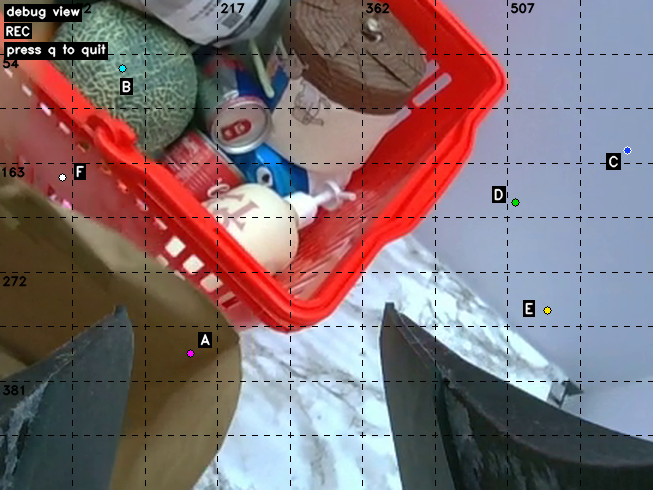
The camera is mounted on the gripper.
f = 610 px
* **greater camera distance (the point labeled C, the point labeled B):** point labeled C
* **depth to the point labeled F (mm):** 387
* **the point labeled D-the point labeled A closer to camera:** point labeled A
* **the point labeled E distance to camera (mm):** 708
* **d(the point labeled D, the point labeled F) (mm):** 442
